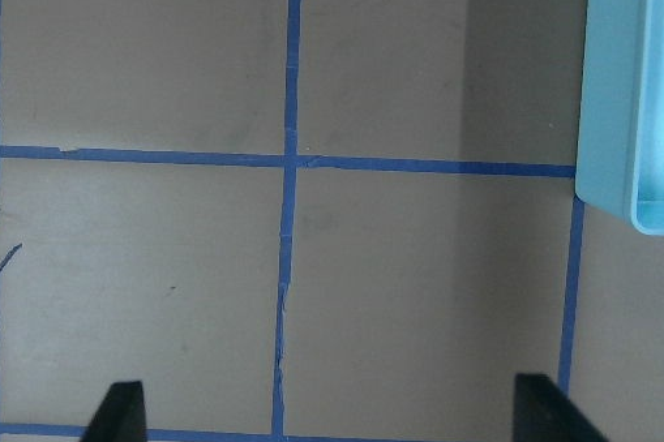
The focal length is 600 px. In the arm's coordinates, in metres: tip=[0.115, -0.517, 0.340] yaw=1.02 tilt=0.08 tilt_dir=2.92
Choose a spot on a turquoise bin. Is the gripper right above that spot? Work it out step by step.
Turquoise bin: pixel (635, 158)
Going straight down, the gripper lands at: (307, 232)
Gap right in the picture: about 0.215 m
Gap up in the picture: about 0.058 m
Picture right, in the arm's axes = (cos(yaw), sin(yaw)) = (cos(1.02), sin(1.02)) = (0.523, 0.852)
Picture up, in the arm's axes = (-sin(yaw), cos(yaw)) = (-0.852, 0.523)
Move = gap right * picture right + gap up * picture up = 0.215 * (0.523, 0.852) + 0.058 * (-0.852, 0.523) = (0.063, 0.214) m
Goal = tip + move = (0.115, -0.517) + (0.063, 0.214) = (0.178, -0.303) m
Distance to move = sqrt(0.063^2 + 0.214^2) = 0.223 m
Lined up (within 0.02 m)? 0.223 >= 0.02, so no
